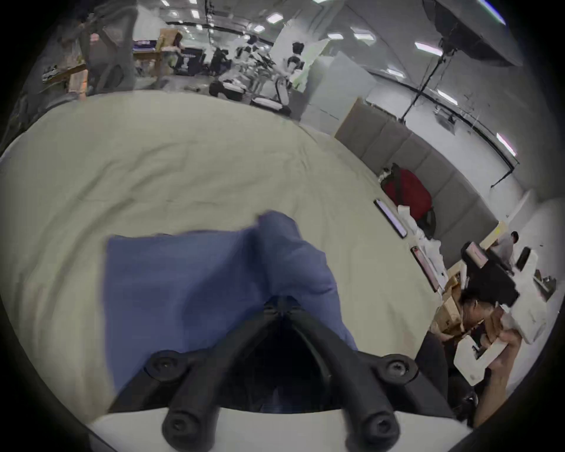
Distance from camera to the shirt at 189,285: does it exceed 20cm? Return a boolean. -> False
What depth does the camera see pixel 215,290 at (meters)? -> 0.13
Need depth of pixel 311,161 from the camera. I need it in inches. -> 18
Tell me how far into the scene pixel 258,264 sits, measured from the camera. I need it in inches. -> 6
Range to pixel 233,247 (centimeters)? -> 16
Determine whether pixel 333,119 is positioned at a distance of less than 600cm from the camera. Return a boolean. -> True
